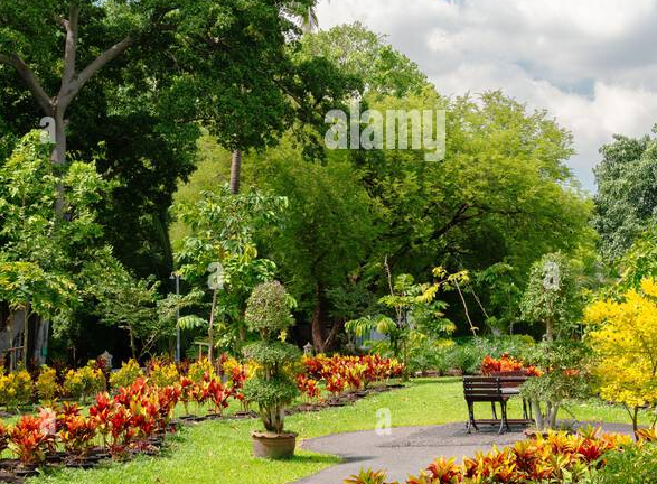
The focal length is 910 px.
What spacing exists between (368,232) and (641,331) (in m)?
17.9

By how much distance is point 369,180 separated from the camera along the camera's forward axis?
3215 centimetres

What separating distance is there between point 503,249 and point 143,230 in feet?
42.0

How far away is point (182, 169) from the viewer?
29.1m

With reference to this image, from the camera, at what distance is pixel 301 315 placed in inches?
1316

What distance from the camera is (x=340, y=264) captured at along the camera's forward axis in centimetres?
2918

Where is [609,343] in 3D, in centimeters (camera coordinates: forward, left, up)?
(1183, -371, -133)

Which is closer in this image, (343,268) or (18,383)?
(18,383)

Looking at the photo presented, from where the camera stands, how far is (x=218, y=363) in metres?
19.7

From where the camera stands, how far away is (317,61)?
2697 cm

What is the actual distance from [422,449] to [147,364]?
13070 mm

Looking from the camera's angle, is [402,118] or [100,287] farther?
[402,118]

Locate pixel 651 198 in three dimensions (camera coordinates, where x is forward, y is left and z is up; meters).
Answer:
(43.66, -15.95, 2.12)

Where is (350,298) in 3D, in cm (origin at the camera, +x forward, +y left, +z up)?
(2815, -72, -172)

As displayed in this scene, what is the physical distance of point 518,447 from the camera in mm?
9848

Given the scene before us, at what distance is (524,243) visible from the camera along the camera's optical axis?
3145cm

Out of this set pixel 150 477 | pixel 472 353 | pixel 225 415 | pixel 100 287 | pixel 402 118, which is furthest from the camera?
pixel 402 118

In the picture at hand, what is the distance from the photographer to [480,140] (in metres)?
32.4

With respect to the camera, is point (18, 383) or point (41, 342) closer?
point (18, 383)

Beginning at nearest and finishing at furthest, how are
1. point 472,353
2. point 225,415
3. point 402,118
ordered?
point 225,415
point 472,353
point 402,118

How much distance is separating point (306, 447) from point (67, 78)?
14.7 m

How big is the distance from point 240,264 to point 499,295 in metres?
12.8

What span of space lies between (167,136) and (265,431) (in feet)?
42.0
